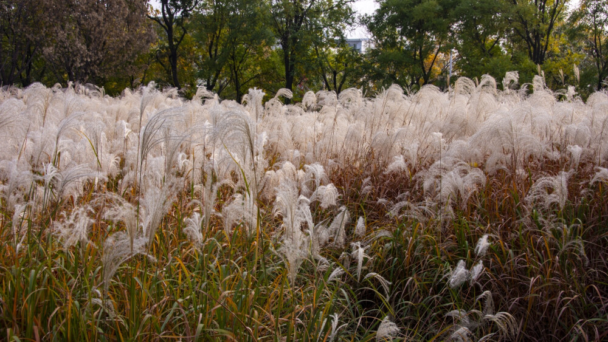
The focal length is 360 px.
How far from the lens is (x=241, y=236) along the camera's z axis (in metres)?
2.71

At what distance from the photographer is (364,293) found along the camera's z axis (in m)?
2.86

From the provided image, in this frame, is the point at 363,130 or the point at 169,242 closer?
the point at 169,242

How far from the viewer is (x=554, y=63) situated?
2067 cm

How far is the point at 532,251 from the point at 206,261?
242 cm

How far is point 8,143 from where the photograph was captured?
138 inches

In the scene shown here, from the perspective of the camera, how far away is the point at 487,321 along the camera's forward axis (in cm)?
240

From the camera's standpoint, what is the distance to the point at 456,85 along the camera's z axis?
531cm

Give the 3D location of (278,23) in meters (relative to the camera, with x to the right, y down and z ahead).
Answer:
(-1.81, -10.32, 24.95)

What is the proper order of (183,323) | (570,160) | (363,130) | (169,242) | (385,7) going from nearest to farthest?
(183,323)
(169,242)
(570,160)
(363,130)
(385,7)

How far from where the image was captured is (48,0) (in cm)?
1407

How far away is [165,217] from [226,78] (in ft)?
90.7

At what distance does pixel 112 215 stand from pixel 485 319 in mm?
2749

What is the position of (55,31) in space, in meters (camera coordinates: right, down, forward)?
(-10.27, -5.74, 14.66)

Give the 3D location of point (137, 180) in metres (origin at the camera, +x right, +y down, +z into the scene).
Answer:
(-1.51, 0.09, 3.22)

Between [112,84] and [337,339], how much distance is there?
2877 cm

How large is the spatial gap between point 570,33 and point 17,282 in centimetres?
2966

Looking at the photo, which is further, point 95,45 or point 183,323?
point 95,45

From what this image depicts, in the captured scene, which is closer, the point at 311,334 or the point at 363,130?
the point at 311,334

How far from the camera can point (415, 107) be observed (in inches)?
213

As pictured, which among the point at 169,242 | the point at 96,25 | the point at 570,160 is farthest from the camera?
the point at 96,25

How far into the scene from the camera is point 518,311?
8.26 feet

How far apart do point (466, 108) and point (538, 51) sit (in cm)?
2218
